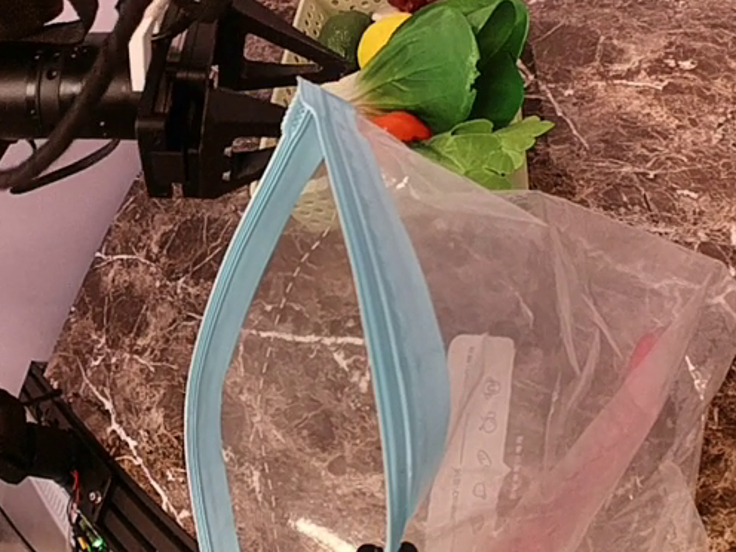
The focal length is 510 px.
Taking depth into account, the spot at column 209, row 34 and the spot at column 248, row 79 are 56mm apart.
When the spot at column 579, row 174 and the spot at column 209, row 34 are compared by camera distance, the farther is the spot at column 579, row 174.
The spot at column 248, row 79 has a depth from the camera of 271mm.
Along the camera's viewing axis, the spot at column 517, row 508 is 228mm out.
